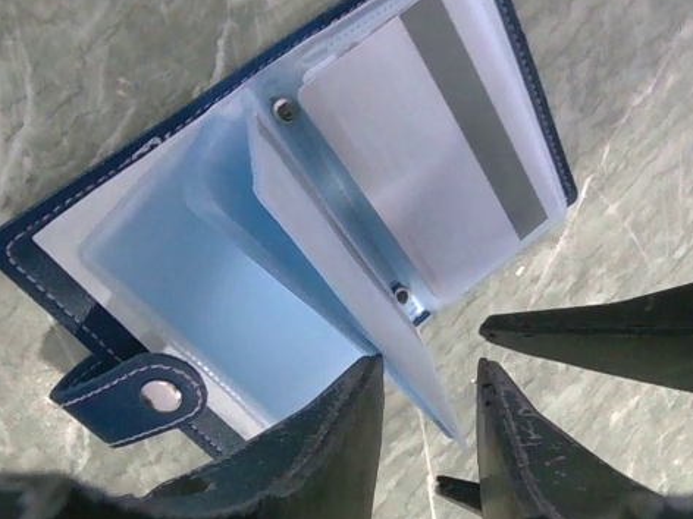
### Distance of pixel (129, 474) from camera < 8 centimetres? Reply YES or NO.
NO

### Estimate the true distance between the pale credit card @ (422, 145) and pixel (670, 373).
Approximately 9.5 centimetres

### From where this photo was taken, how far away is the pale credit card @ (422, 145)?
Approximately 18.7 centimetres

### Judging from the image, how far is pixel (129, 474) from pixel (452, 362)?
Approximately 11.7 centimetres

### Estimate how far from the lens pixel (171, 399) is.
Approximately 16.5 centimetres

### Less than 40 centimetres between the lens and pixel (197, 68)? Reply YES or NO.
YES

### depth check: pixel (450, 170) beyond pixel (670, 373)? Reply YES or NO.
YES

